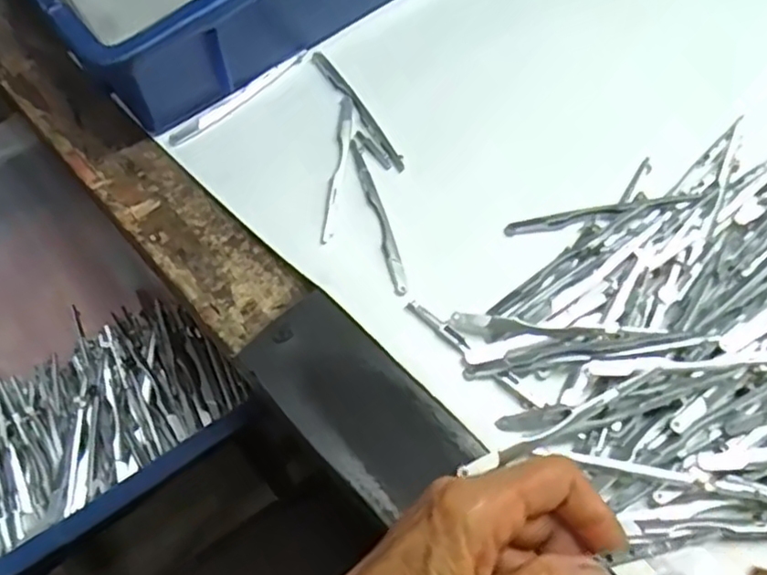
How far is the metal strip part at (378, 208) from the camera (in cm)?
37.1
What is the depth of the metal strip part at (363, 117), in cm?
40.4
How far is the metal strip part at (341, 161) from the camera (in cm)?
38.4
